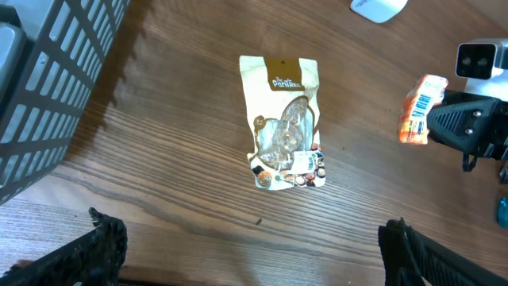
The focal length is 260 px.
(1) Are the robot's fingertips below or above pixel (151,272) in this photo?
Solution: above
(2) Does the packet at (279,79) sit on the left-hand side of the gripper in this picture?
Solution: no
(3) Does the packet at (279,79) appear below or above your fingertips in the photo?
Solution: above
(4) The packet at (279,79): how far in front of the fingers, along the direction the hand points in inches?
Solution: about 14.2 inches
